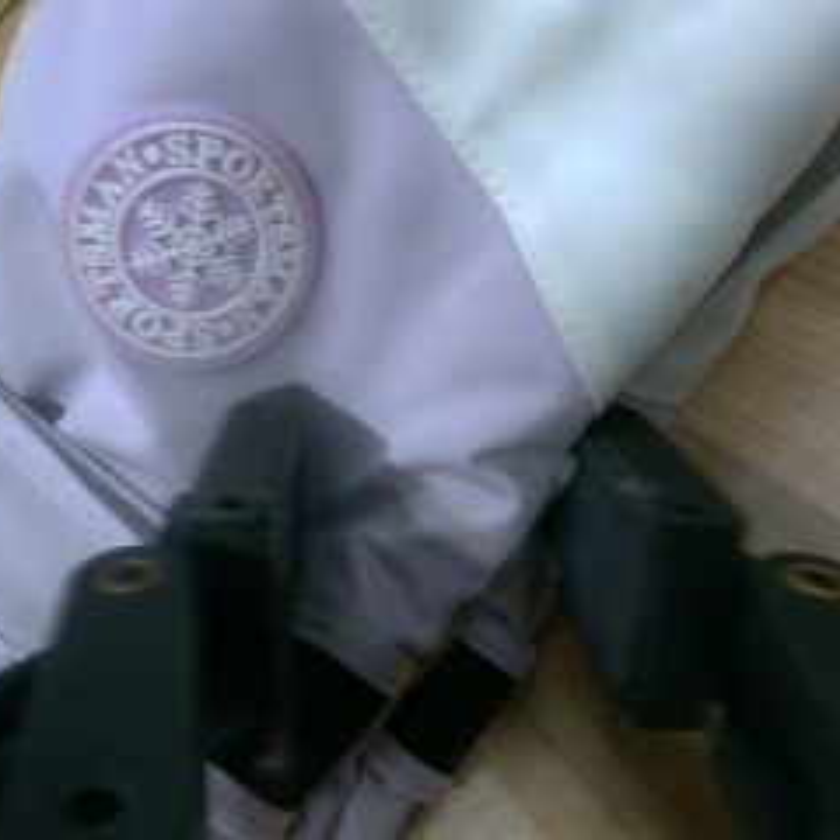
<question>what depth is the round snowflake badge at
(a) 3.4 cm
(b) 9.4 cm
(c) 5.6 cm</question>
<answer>(b)</answer>
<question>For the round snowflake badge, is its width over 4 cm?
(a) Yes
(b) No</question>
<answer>(b)</answer>
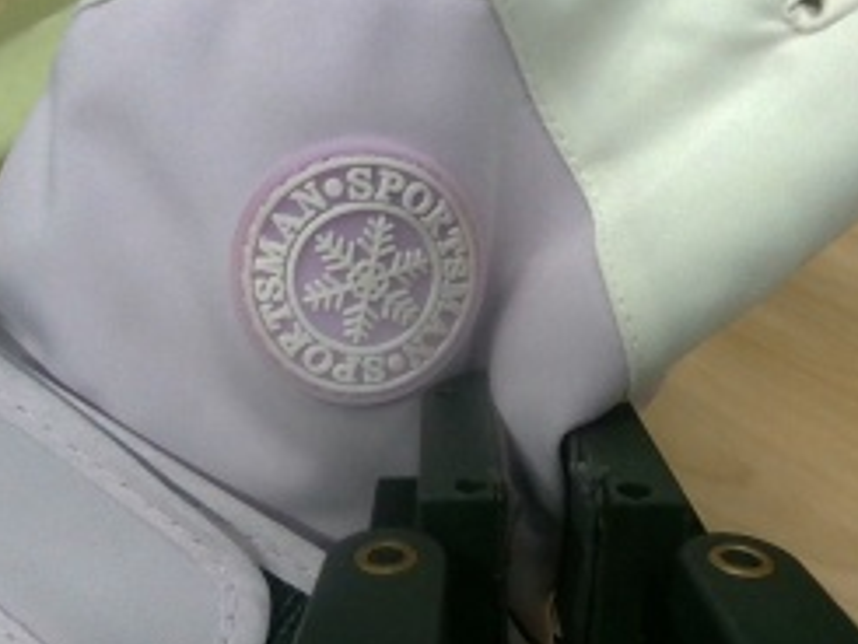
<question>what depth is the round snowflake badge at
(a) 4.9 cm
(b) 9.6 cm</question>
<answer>(b)</answer>
